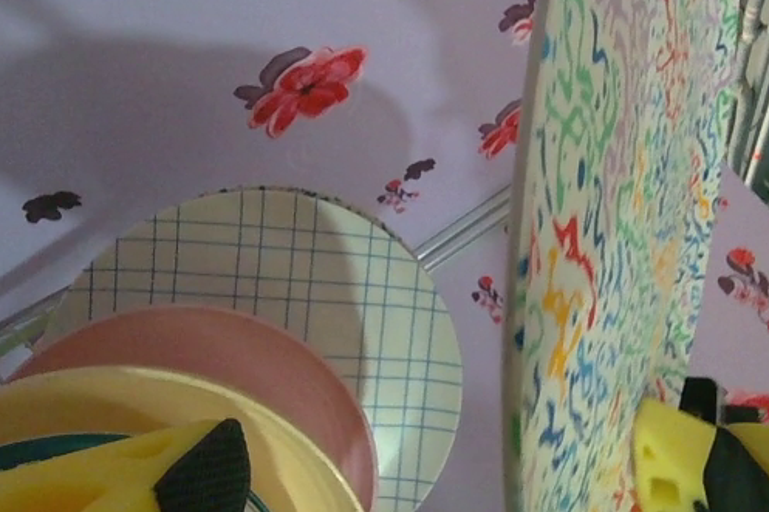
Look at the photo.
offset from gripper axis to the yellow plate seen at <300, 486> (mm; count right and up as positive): [-75, -151]
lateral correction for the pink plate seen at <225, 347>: left
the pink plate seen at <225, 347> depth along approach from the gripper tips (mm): 145
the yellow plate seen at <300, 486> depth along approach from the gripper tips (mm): 100
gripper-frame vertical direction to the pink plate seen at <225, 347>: down
